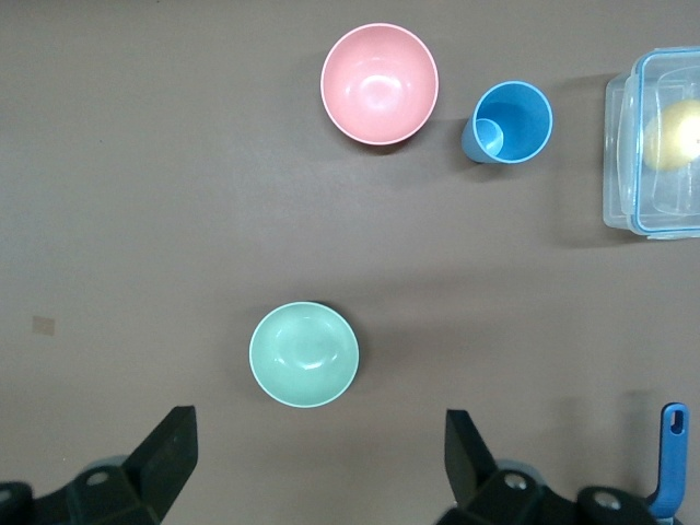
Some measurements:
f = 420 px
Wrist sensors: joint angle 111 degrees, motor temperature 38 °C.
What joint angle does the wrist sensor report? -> The reported joint angle is 111 degrees.
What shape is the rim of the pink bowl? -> Round, like a circle
How far is the green bowl at (304, 356) located from the spot at (82, 393)? [centimeters] -> 31.5 cm
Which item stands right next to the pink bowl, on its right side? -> A blue cup is next to the pink bowl.
Distance from camera to the spot at (497, 364): does it exceed 100 cm? -> nope
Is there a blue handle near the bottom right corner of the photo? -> Yes, there is a blue handle near the bottom right corner.
